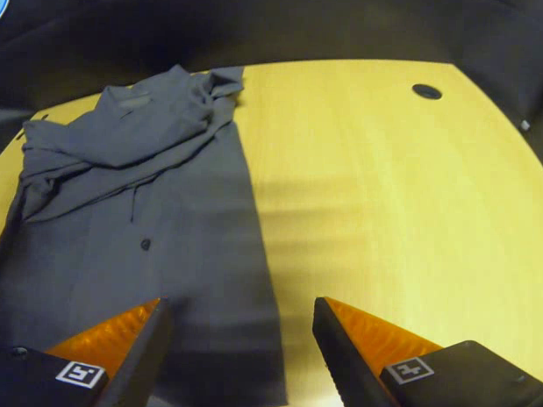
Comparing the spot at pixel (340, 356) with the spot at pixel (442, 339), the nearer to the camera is the spot at pixel (340, 356).
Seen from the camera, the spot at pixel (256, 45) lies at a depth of 45.8 centimeters.
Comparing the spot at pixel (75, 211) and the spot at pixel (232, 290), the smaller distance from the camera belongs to the spot at pixel (232, 290).
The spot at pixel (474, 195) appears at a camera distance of 28.3 centimeters.
